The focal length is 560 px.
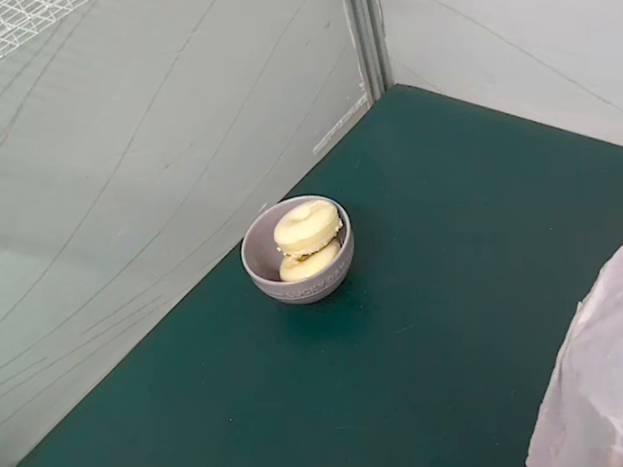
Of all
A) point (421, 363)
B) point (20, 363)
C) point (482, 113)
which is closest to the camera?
point (421, 363)

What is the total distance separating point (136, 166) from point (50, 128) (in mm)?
96

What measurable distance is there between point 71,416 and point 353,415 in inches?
12.11

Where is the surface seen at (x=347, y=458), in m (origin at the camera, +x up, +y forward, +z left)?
(-0.185, 0.474, -0.033)

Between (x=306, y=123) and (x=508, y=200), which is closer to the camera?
(x=508, y=200)

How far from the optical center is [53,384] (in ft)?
2.13

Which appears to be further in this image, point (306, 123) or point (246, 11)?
point (306, 123)

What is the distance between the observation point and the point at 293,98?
2.580ft

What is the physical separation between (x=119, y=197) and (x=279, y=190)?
23.4 centimetres

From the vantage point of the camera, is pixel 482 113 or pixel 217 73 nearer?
pixel 217 73

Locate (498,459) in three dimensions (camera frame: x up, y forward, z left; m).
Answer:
(-0.174, 0.436, -0.156)

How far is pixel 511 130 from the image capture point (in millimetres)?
711

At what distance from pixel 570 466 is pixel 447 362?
334 mm

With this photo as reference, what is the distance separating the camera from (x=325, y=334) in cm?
57.5

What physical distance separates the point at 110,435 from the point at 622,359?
510mm

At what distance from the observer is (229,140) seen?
0.73 metres

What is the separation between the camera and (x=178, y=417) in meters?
0.56

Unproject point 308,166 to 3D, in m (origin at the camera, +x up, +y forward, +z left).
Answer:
(0.086, 0.840, -0.001)

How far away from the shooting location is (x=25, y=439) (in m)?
0.64

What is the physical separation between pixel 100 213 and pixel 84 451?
236mm

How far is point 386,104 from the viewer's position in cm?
82.5

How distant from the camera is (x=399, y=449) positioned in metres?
0.47

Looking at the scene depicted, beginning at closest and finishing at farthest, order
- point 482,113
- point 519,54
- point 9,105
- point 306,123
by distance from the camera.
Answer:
point 9,105
point 519,54
point 482,113
point 306,123
